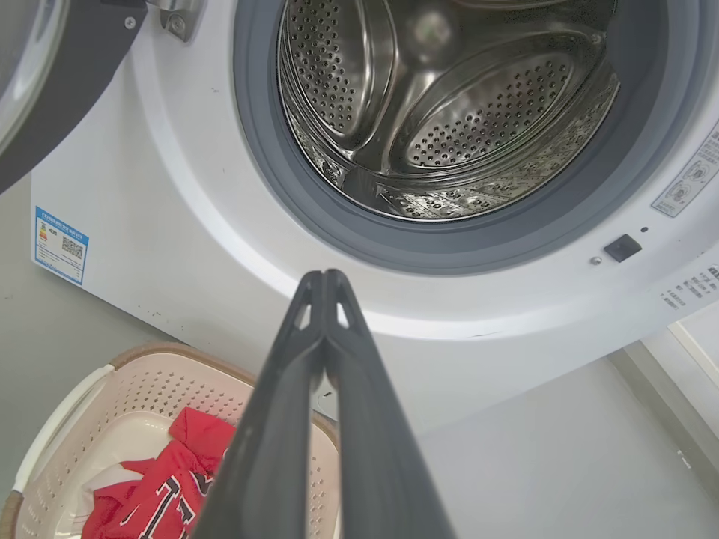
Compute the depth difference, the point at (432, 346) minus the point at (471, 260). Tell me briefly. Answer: by 0.061 m
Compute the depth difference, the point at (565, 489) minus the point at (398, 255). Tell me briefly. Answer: by 0.494 m
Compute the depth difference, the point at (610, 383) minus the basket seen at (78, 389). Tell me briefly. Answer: by 1.021 m
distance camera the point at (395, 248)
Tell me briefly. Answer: 0.378 m or so.
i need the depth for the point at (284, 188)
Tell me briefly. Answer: Somewhere near 0.350 m.
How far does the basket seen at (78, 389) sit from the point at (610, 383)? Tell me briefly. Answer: Looks like 1.517 m.
